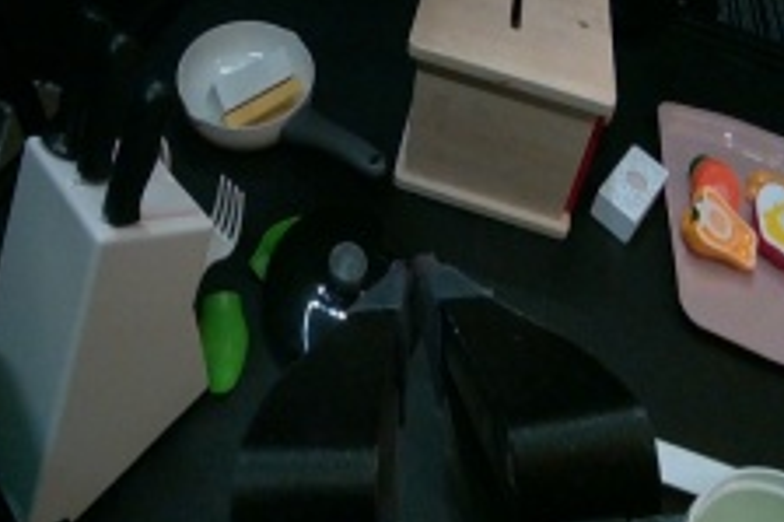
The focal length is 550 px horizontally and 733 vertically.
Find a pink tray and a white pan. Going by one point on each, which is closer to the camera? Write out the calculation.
Pink tray: at (761, 313), depth ≈ 43.4 cm
White pan: at (229, 47), depth ≈ 51.0 cm
Comparison: 43.4 < 51.0
Answer: pink tray
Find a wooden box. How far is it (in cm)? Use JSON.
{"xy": [512, 96], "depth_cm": 40.2}
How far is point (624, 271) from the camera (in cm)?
44.4
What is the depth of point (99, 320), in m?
0.25
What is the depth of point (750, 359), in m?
0.41
